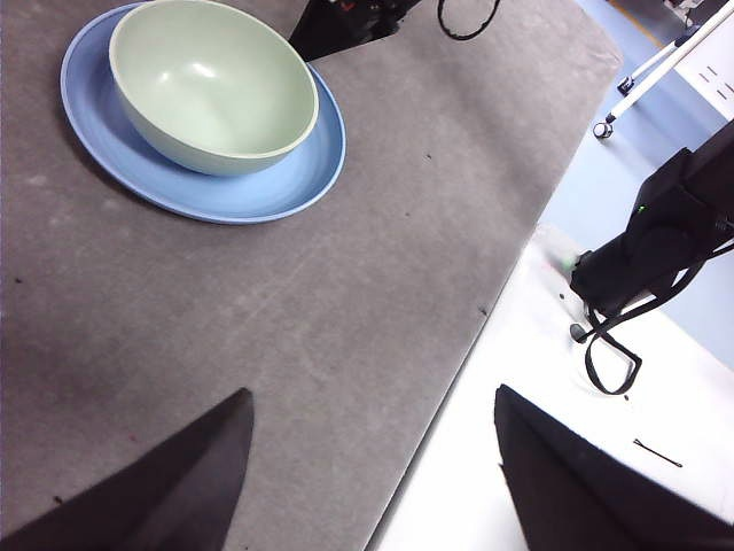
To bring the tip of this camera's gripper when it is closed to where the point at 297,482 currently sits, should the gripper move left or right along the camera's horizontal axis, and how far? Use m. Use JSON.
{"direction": "left", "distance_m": 0.048}

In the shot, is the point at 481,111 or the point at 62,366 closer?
the point at 62,366

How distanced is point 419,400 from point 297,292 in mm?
118

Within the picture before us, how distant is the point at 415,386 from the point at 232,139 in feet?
0.771

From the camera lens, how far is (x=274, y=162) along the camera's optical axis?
0.360 meters

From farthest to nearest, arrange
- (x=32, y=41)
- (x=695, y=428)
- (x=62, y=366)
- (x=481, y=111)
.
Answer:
(x=481, y=111) → (x=695, y=428) → (x=32, y=41) → (x=62, y=366)

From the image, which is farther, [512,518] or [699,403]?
[699,403]

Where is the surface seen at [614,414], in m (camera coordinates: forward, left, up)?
(0.456, -0.208, -0.121)

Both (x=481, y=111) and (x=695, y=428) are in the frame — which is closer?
(x=695, y=428)

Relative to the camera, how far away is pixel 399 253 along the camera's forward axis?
1.418ft

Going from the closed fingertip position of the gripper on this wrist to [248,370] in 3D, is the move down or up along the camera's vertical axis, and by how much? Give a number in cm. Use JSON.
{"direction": "down", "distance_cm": 3.0}

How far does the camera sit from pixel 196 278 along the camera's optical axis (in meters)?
0.343

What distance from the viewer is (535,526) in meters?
0.098

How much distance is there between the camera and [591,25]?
807 millimetres

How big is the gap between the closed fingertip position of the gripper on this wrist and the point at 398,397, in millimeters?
254

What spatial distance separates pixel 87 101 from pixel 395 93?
0.918 feet

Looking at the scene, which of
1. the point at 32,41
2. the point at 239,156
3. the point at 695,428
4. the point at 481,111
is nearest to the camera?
the point at 239,156

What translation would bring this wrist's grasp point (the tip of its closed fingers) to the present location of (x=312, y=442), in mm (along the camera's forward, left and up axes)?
(206, 41, -75)

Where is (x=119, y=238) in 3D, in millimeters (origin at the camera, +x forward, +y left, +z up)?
(333, 162, 24)

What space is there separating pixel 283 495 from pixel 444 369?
15.2cm

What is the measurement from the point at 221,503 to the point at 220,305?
0.825 ft

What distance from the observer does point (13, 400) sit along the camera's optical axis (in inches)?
10.60

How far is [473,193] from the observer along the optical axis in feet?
1.662

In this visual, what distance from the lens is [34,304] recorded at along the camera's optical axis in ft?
0.963

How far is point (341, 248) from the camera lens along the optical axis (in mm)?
407

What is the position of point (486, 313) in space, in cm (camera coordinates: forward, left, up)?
(44.4, -9.5, -3.2)

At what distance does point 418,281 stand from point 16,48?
1.093 ft
